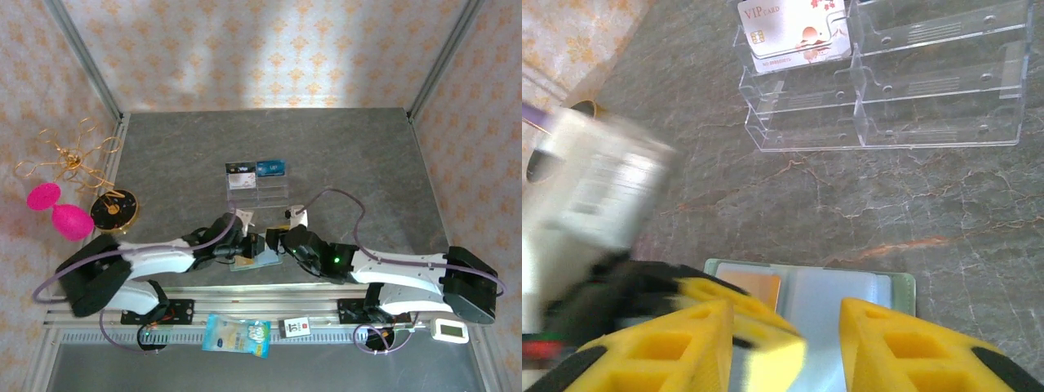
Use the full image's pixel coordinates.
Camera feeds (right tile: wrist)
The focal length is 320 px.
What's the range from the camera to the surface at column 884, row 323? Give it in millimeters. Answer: It's roughly 74 mm from the lens.
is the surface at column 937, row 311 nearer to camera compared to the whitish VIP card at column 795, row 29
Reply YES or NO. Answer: YES
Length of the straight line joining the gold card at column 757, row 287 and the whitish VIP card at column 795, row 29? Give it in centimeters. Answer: Best guess: 19.3 cm.
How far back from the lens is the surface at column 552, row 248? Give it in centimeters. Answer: Roughly 10.8 cm from the viewpoint.
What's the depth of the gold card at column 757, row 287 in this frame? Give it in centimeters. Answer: 22.9 cm.
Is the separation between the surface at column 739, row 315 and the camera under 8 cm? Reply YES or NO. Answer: NO
